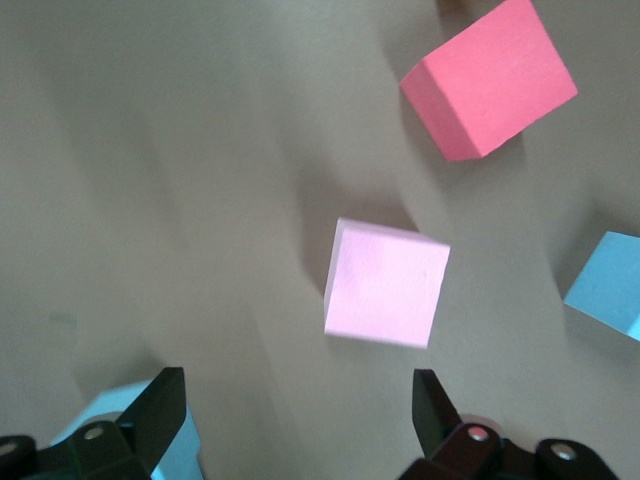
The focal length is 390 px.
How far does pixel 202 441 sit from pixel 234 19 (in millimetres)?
303

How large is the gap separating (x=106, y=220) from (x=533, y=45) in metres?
0.281

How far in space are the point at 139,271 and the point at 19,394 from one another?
0.136 metres

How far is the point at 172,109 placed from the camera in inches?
10.05

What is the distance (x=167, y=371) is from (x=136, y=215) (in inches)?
6.22

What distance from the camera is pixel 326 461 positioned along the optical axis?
302 millimetres

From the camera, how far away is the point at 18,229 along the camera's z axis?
0.267 m

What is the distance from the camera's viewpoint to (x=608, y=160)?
26.5 centimetres

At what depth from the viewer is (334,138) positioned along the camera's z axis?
10.24 inches

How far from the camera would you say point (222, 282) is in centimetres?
27.6

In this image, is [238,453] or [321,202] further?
[238,453]

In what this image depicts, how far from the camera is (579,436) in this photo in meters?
0.301

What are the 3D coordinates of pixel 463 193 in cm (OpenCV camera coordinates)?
(9.7, -3.5, 26.8)

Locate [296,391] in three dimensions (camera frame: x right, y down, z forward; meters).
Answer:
(-0.020, 0.111, 0.291)

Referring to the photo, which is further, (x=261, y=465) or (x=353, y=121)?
(x=261, y=465)

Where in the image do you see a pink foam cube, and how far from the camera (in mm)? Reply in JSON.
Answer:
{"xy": [387, 281], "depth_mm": 213}

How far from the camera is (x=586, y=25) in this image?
0.822 feet
